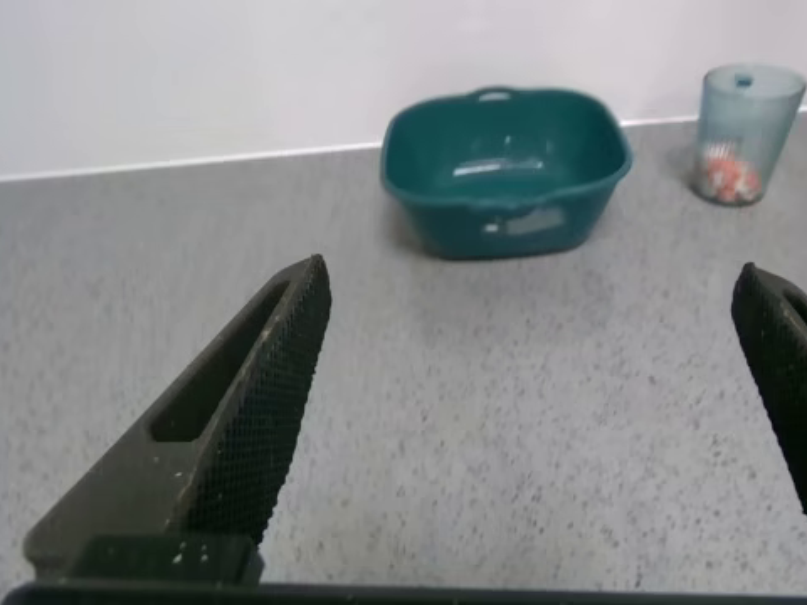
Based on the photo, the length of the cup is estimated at 13.4 cm.
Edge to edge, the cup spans 7.1 cm.
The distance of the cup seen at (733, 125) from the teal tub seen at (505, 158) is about 22.5 cm.
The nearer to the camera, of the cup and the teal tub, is the cup.
